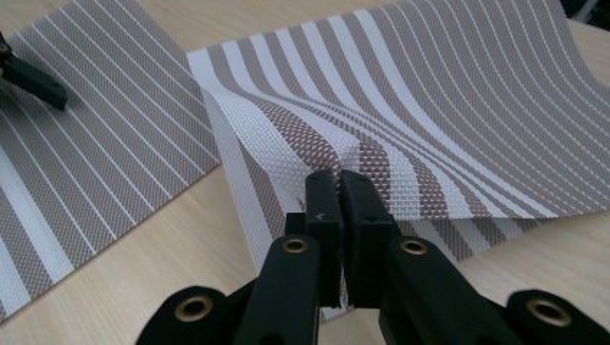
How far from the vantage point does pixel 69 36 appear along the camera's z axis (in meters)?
0.30

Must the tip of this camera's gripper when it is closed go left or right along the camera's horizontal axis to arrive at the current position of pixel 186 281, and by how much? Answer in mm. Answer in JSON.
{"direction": "left", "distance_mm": 74}

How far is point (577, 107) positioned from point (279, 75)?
0.23 m

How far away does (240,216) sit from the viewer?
0.632 feet

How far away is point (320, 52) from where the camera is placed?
28.1 cm

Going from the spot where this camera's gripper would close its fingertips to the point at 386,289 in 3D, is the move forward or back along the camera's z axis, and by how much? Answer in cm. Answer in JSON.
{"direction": "back", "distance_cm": 3.9}

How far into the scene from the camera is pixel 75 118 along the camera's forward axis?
24.2 cm

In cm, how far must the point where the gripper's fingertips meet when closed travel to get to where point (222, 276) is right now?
9.6

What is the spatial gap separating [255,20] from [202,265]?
247 millimetres

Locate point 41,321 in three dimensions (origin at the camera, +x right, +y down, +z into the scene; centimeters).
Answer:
(-13.7, 7.8, 16.2)

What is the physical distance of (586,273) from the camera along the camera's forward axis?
0.553ft

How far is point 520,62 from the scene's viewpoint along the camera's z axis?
26.5cm

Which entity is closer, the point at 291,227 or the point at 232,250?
the point at 291,227

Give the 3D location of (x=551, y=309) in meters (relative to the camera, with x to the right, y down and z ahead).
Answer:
(0.044, 0.024, 0.055)

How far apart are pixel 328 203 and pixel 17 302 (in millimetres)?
189

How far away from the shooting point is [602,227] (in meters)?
0.18

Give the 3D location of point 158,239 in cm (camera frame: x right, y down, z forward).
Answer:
(-8.7, 4.0, 18.6)

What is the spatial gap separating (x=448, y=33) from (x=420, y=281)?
27.5cm

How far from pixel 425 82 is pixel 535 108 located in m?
0.08

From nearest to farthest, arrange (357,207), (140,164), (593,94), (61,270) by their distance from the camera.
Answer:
1. (357,207)
2. (61,270)
3. (140,164)
4. (593,94)

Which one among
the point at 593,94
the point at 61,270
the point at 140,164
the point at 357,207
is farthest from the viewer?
the point at 593,94

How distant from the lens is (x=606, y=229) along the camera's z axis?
0.599 feet

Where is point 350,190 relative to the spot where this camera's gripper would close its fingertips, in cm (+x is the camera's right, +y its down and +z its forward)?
(0.4, -0.1, -2.3)

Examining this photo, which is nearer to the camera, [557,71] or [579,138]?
[579,138]

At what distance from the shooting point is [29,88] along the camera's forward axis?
23.4 cm

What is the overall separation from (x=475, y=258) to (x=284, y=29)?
0.25 metres

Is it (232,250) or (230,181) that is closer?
(232,250)
